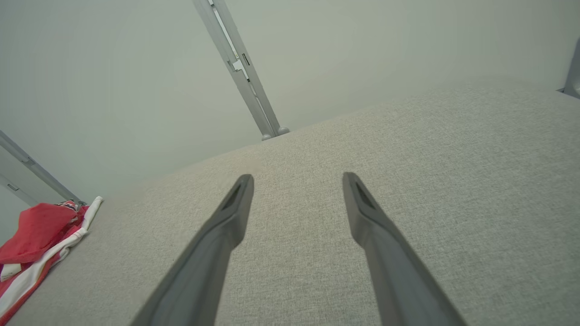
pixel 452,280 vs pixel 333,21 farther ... Pixel 333,21
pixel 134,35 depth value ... 634 millimeters
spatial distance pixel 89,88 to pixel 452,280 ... 1037 millimeters
